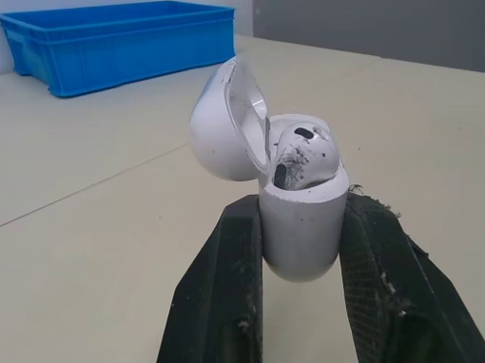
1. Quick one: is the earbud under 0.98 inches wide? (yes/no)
yes
